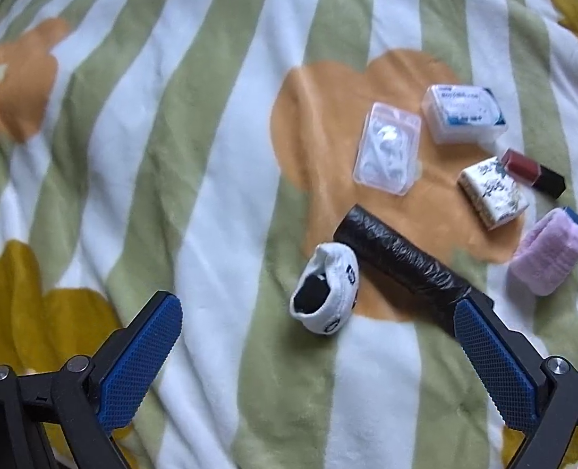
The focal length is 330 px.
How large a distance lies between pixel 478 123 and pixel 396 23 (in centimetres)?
17.3

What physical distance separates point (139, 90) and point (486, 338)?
1.188 feet

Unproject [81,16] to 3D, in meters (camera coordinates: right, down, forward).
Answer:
(-0.332, -0.318, 0.339)

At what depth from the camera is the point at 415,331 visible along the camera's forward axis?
240 mm

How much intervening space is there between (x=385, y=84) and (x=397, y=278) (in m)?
0.211

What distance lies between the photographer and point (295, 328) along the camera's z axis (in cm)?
24.2

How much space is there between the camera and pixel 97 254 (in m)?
0.271

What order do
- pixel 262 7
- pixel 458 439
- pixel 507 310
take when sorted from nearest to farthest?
1. pixel 458 439
2. pixel 507 310
3. pixel 262 7

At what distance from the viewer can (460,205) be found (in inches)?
10.89

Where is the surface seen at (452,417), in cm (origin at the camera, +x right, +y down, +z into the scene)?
(12.6, 15.2, 20.9)

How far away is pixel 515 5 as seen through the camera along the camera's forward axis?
1.013 ft

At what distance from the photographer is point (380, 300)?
9.97 inches

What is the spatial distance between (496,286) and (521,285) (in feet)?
0.107

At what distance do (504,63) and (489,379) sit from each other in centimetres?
42.2

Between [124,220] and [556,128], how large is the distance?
50.4cm

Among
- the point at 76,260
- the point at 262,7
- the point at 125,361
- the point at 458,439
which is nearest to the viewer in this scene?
the point at 125,361

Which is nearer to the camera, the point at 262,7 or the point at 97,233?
the point at 97,233

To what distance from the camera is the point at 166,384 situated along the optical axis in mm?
219

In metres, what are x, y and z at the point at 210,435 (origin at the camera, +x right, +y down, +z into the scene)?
(-0.061, 0.152, 0.206)

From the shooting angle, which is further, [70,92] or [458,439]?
[70,92]

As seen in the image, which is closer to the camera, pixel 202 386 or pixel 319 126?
pixel 202 386

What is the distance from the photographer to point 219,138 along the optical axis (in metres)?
0.285

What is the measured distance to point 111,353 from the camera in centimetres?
8.0
